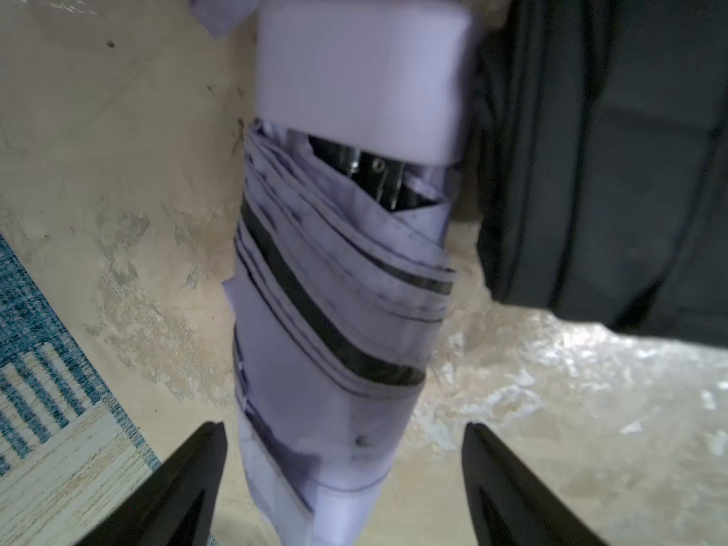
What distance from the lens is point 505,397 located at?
0.109m

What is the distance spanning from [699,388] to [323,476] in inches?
4.09

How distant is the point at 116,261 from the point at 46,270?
0.077 metres

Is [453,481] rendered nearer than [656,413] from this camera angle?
No

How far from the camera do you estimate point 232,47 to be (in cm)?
8.7

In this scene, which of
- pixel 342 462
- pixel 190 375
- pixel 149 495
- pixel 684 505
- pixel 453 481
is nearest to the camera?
pixel 149 495

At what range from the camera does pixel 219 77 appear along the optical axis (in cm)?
9.3

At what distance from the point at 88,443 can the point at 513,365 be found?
36.9 centimetres

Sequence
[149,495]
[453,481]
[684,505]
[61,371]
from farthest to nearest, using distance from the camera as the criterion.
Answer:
1. [61,371]
2. [453,481]
3. [684,505]
4. [149,495]

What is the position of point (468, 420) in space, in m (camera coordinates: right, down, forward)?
(0.039, 0.052, 0.119)

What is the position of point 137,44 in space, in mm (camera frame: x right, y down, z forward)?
(-77, -73, 97)

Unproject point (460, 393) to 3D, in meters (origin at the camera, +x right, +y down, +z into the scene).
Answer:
(0.035, 0.041, 0.115)

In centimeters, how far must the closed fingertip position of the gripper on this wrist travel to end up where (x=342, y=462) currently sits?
1.4

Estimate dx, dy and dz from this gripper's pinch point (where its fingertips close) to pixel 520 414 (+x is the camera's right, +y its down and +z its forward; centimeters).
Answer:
(5.9, -0.3, 1.4)

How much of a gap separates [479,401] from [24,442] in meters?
0.354

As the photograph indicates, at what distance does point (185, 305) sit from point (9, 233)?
0.474ft

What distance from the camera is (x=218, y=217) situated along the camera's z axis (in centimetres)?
11.7

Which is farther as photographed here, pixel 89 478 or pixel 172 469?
pixel 89 478

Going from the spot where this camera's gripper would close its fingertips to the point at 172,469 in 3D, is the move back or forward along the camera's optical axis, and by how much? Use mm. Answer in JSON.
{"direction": "back", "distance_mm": 30}

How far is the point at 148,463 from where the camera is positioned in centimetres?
30.4

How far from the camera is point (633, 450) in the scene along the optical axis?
0.102 metres

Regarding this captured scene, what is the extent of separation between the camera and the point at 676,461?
10.0 centimetres

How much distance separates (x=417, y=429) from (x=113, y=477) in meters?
0.329

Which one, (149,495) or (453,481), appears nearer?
(149,495)

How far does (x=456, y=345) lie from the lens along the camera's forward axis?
10.6cm

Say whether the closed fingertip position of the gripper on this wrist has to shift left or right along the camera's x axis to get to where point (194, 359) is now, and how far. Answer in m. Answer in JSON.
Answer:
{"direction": "left", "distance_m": 0.088}

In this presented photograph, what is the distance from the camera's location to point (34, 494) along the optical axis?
23.8 cm
